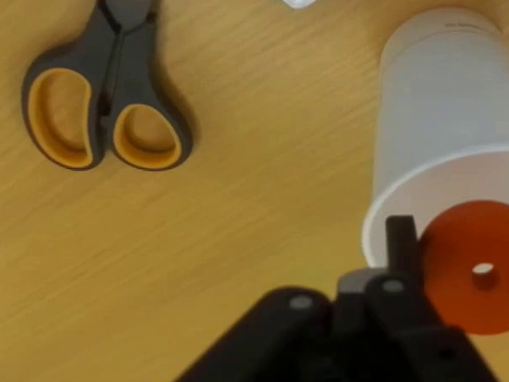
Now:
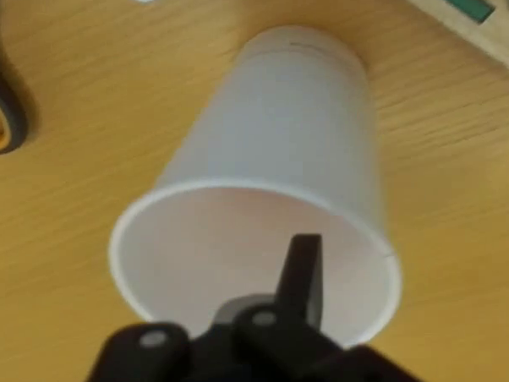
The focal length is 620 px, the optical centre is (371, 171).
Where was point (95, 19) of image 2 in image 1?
[251, 32]
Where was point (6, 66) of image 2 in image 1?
[171, 88]
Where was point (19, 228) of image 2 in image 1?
[180, 234]
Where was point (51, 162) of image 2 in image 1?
[210, 168]
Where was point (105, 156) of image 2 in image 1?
[258, 155]
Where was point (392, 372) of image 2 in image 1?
on the gripper
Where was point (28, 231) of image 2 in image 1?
[188, 235]
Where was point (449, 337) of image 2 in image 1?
out of view
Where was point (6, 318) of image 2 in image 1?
[167, 318]
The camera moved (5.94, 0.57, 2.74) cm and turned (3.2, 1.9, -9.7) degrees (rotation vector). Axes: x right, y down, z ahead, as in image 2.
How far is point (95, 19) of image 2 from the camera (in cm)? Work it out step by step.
Same point in image 1: (251, 32)
Lens distortion: small
With the camera's turn undone = (251, 32) rotated by (-3.2, -1.9, 9.7) degrees = (253, 47)
Shift in x = 253 - 95 = 158 px
Pixels from centre = 253 - 371 = -118 px
Depth = (focal length × move right - pixels from centre × move ahead) / shift = (620 × 5.94 - (-118) × 2.74) / 158 = (3682.8 - (-323.32)) / 158 = 4006.12 / 158 = 25.4 cm
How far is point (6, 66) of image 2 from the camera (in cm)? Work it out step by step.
Same point in image 1: (171, 88)
Lens distortion: small
With the camera's turn undone = (171, 88) rotated by (-3.2, -1.9, 9.7) degrees = (164, 88)
Shift in x = 164 - 6 = 158 px
Pixels from centre = 164 - 371 = -207 px
Depth = (focal length × move right - pixels from centre × move ahead) / shift = (620 × 5.94 - (-207) × 2.74) / 158 = (3682.8 - (-567.18)) / 158 = 4249.98 / 158 = 26.9 cm
